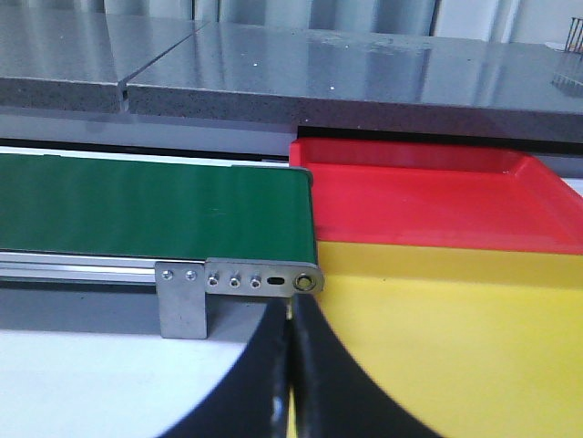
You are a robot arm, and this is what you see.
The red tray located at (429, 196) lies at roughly 0.547 m from the camera.
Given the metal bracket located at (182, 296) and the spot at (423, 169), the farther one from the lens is the spot at (423, 169).
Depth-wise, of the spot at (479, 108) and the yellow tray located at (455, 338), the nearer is the yellow tray located at (455, 338).
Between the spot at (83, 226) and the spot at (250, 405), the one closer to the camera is the spot at (250, 405).
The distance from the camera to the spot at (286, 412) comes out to 0.069 m.
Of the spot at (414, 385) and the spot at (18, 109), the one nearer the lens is the spot at (414, 385).
